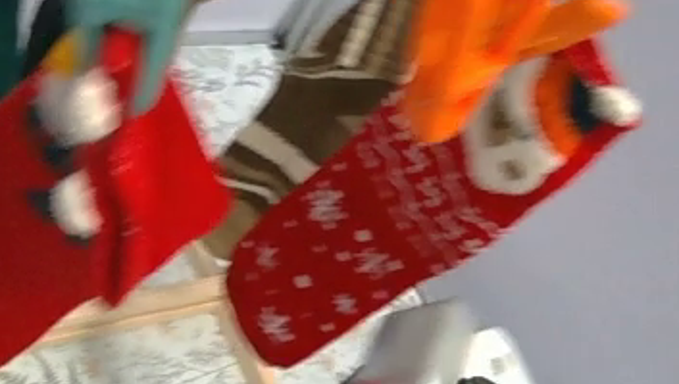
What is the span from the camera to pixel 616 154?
2.489 ft

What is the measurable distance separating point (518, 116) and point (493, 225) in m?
0.048

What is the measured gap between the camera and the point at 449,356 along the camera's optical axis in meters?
0.211

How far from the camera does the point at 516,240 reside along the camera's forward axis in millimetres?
838

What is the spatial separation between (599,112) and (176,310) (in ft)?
1.553

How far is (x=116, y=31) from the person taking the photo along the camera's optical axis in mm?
154

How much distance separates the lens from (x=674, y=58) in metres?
0.718

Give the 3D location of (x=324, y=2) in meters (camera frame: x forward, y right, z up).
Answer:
(0.995, -0.023, 0.217)

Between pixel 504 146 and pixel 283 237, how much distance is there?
0.130 m

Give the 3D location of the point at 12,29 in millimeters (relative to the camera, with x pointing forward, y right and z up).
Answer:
(486, -196, 97)

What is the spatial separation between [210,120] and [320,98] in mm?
477

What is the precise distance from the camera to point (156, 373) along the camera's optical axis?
63.7cm

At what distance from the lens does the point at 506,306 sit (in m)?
0.851

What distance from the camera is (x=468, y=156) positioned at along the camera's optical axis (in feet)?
1.055

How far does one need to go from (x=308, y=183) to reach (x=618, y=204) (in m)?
0.457

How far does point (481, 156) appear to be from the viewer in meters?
0.317

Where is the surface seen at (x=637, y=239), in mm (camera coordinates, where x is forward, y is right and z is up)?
(751, 254, -43)
